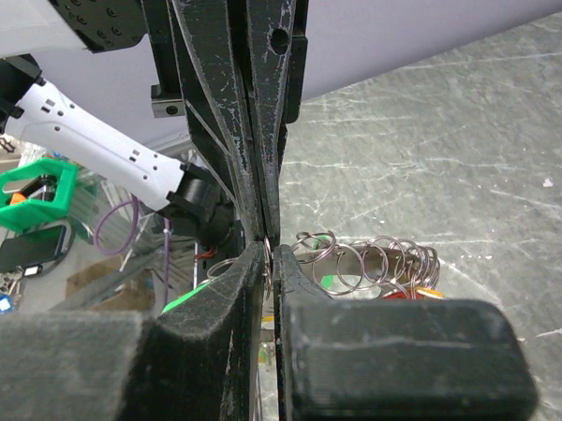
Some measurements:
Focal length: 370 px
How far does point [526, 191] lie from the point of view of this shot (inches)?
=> 19.2 inches, roughly.
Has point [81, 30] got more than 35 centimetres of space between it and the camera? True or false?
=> false
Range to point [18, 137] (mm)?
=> Somewhere near 404 millimetres.
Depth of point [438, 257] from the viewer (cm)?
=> Close to 48.3 centimetres.
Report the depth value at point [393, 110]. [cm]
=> Roughly 63.9 centimetres from the viewpoint.
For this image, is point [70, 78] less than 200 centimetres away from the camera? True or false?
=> true
